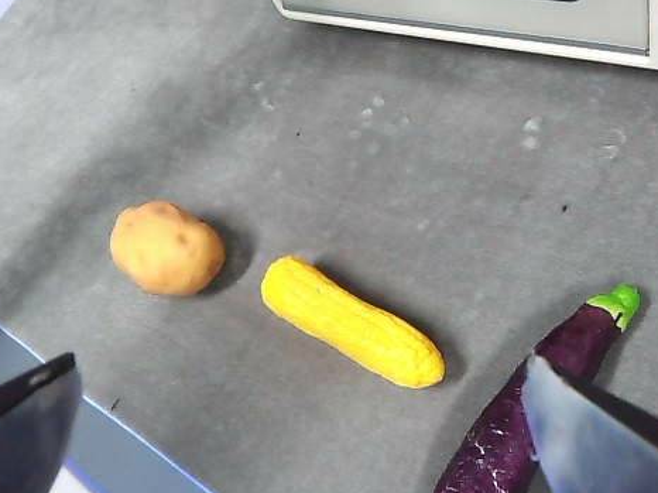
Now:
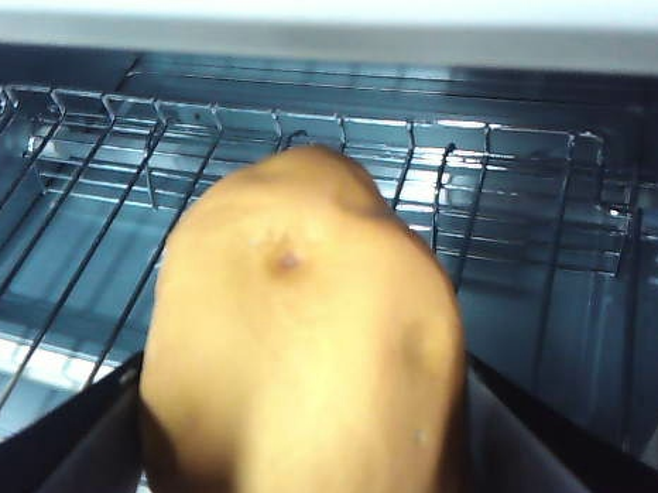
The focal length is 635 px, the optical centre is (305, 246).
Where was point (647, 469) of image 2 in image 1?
on the gripper
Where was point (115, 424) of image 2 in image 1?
on the gripper
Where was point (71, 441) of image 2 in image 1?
on the gripper
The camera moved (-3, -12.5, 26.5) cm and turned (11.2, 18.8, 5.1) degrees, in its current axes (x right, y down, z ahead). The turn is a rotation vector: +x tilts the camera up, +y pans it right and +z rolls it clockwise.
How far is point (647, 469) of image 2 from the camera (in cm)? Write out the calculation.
Match in image 1: it moves with the camera, so can't triangulate
Depth ≈ 8.9 cm
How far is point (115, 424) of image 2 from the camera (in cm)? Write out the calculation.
Match in image 1: it moves with the camera, so can't triangulate
Depth ≈ 10.4 cm
